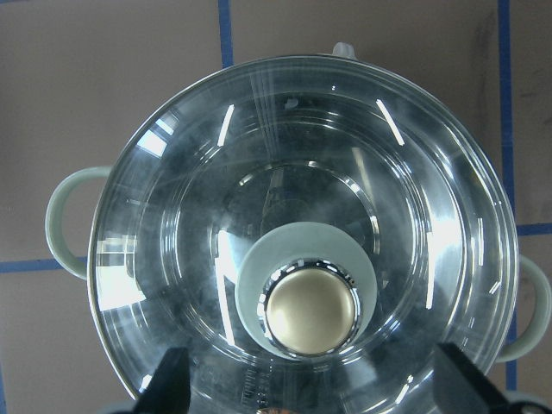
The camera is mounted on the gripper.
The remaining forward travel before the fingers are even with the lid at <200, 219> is 12cm.
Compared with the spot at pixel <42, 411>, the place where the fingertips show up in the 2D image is higher.
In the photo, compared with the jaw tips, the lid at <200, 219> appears higher.
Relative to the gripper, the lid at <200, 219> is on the left.
